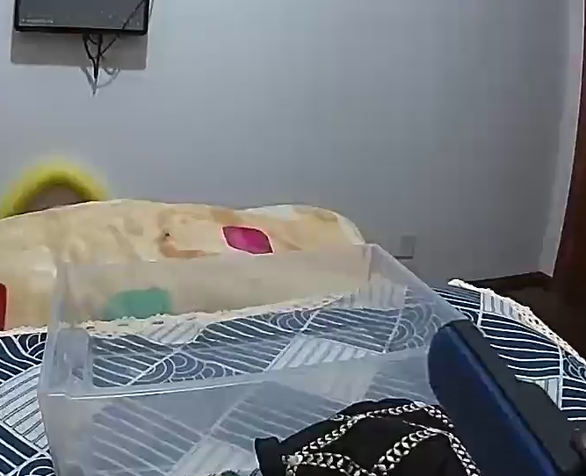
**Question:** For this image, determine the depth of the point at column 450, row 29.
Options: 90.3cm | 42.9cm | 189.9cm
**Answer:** 189.9cm

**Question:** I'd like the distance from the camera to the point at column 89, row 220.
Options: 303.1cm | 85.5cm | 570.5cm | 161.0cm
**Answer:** 85.5cm

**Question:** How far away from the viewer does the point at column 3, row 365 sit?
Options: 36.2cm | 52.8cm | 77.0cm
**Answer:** 36.2cm

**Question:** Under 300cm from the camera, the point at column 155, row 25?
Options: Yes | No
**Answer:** Yes

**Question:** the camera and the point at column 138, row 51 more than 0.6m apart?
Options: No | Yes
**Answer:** Yes

